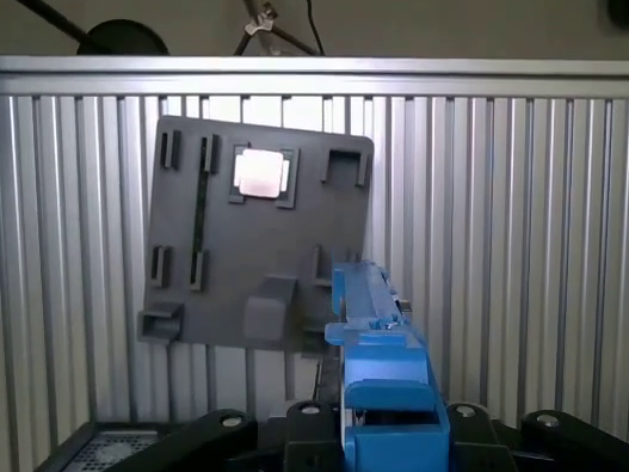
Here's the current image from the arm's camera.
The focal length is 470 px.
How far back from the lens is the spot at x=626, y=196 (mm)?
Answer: 457
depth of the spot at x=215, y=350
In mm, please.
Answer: 473
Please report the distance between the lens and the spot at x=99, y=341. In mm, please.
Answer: 476
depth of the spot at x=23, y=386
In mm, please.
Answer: 480
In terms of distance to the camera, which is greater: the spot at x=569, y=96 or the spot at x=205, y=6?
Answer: spot at x=205, y=6
